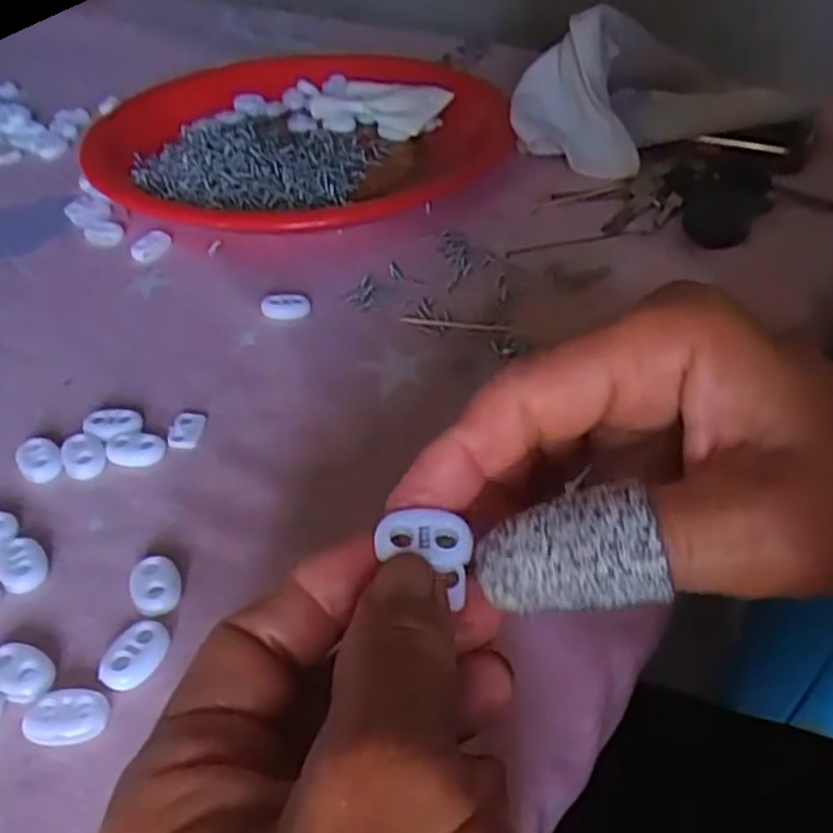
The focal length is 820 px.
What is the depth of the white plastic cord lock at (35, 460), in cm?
30.7
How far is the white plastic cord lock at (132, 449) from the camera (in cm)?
31.1
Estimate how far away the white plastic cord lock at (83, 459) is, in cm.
31.0
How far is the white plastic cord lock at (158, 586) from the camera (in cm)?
26.2
